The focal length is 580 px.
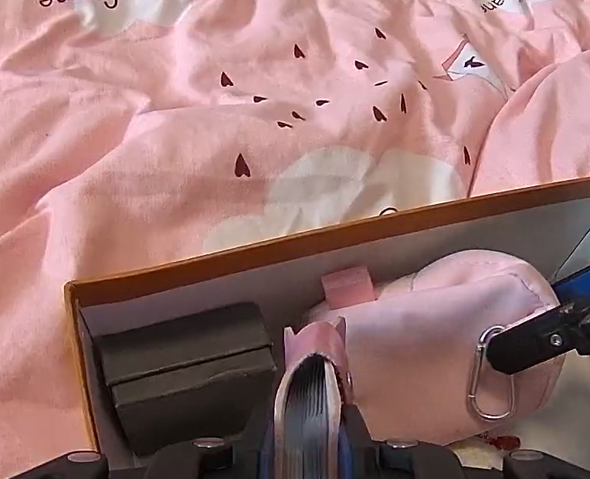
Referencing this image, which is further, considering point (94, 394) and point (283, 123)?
point (283, 123)

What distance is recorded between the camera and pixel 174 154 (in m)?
0.356

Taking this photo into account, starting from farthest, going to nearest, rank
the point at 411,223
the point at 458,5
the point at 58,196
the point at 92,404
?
the point at 458,5, the point at 58,196, the point at 411,223, the point at 92,404

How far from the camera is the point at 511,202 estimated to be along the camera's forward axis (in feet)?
0.907

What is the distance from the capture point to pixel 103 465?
3.53 inches

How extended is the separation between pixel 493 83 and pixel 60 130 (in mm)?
385

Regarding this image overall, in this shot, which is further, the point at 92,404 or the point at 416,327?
the point at 416,327

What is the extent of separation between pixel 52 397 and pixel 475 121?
38.4 centimetres

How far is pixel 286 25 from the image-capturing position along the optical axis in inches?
20.71

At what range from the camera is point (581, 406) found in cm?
32.5

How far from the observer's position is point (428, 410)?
10.11 inches

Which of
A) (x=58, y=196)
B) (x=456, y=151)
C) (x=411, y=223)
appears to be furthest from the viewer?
(x=456, y=151)

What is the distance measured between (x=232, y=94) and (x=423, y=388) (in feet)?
0.993

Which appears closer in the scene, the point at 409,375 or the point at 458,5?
the point at 409,375

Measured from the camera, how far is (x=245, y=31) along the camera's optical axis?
0.523 m

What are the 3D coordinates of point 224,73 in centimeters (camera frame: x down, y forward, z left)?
(-14.3, 47.8, 6.0)

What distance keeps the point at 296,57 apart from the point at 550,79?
0.241m

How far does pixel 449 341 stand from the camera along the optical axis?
0.812 feet

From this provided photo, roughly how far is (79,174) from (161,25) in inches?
8.91

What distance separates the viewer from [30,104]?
1.340ft

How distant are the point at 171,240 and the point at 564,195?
22.8cm

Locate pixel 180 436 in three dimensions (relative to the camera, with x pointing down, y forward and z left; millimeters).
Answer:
(95, 265, 56)

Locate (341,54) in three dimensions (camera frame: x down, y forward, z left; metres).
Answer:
(-0.173, 0.520, -0.043)
